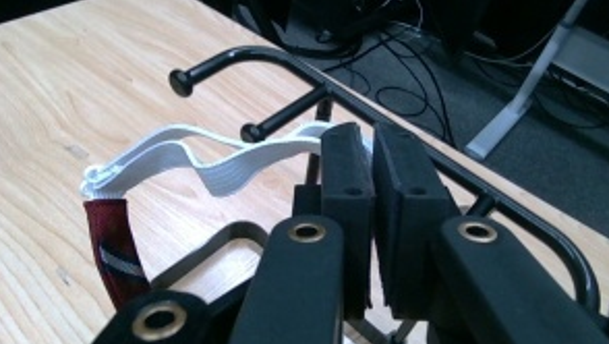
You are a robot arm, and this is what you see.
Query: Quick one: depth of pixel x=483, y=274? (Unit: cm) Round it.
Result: The camera is 6 cm from pixel x=483, y=274.
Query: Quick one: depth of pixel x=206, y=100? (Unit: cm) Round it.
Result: The camera is 48 cm from pixel x=206, y=100.
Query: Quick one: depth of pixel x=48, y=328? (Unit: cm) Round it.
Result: The camera is 31 cm from pixel x=48, y=328.
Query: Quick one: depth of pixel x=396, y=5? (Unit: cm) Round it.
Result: The camera is 182 cm from pixel x=396, y=5.
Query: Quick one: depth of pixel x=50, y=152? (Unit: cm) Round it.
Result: The camera is 41 cm from pixel x=50, y=152.
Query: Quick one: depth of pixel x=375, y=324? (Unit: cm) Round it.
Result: The camera is 34 cm from pixel x=375, y=324.
